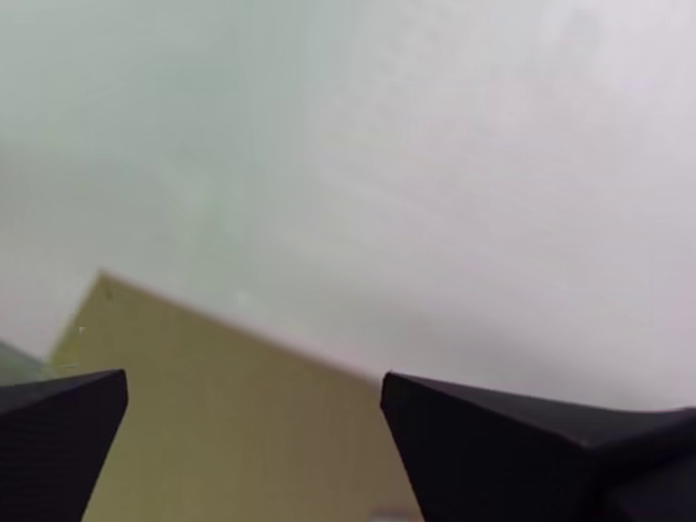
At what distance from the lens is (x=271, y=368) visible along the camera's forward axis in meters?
0.542

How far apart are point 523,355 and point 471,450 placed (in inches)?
22.88

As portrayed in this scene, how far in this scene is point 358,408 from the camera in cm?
56.2

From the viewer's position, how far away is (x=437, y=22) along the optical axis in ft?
1.046

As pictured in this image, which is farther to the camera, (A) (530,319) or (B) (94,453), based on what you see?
(A) (530,319)

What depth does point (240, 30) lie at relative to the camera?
0.325 m

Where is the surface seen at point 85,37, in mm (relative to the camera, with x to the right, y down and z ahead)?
(-229, -211, 316)

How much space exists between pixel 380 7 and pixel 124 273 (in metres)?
0.441

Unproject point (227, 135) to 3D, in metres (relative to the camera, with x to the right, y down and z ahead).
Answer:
(-0.110, -0.119, 0.393)

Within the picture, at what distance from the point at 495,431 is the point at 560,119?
38.5cm

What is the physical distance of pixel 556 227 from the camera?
1.479 ft

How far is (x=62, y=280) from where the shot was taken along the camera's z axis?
1.763 feet

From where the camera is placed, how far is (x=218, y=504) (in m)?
0.398

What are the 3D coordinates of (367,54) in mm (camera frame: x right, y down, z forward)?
(22, -170, 340)

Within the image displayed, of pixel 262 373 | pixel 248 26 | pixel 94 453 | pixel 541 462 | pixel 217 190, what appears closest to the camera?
pixel 541 462

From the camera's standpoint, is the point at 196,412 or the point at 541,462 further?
the point at 196,412

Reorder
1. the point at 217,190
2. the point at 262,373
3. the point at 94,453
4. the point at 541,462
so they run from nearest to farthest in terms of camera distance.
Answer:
the point at 541,462 < the point at 94,453 < the point at 217,190 < the point at 262,373

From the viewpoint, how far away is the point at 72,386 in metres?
0.069

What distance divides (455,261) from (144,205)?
351mm

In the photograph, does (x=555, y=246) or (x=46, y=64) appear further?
(x=555, y=246)

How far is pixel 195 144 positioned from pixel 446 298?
33.2 cm

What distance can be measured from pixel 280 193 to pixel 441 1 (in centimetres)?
24.1

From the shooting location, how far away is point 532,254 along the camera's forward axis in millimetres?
477
